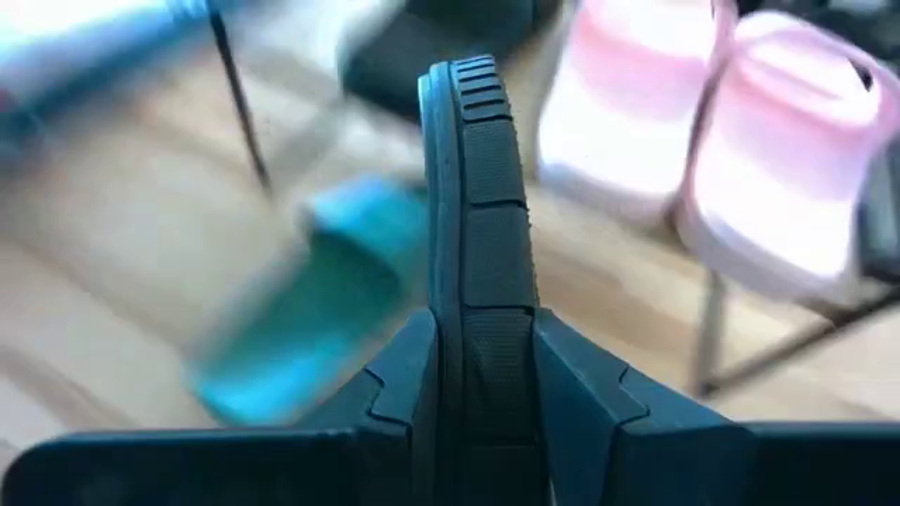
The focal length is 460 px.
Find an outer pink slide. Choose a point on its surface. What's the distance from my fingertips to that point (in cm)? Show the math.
Where the fingertips would meet: pixel (491, 331), depth ≈ 10.9 cm
Outer pink slide: pixel (798, 127), depth ≈ 26.2 cm
Forward = object depth - fingertip depth = 26.2 - 10.9 = 15.3 cm
Right of the fingertips ≈ 19.3 cm
Down from the fingertips ≈ -9.2 cm
Distance = sqrt(forward^2 + right^2 + down^2) = sqrt(15.3^2 + 19.3^2 + (-9.2)^2) = 26.3 cm
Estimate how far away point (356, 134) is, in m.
0.466
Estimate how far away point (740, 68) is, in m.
0.265
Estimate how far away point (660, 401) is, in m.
0.065
